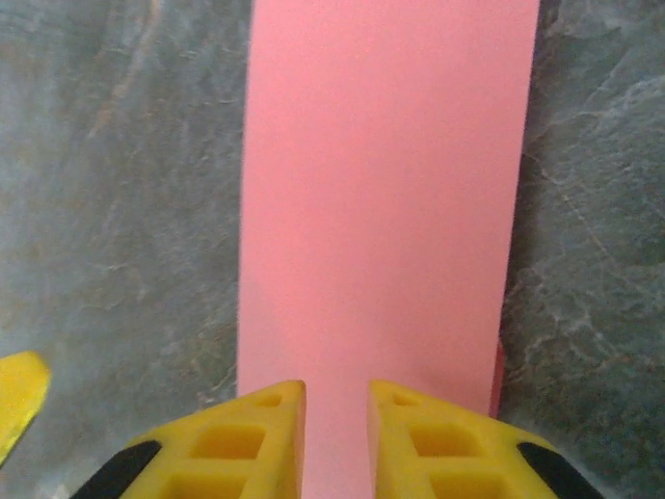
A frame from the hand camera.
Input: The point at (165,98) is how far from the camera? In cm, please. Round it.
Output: about 18 centimeters
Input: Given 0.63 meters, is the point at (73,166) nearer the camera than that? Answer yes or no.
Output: yes
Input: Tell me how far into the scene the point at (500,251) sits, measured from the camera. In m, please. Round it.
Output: about 0.09 meters
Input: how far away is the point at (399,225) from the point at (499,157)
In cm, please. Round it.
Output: about 3 centimeters
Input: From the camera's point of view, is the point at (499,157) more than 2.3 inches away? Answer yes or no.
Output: yes
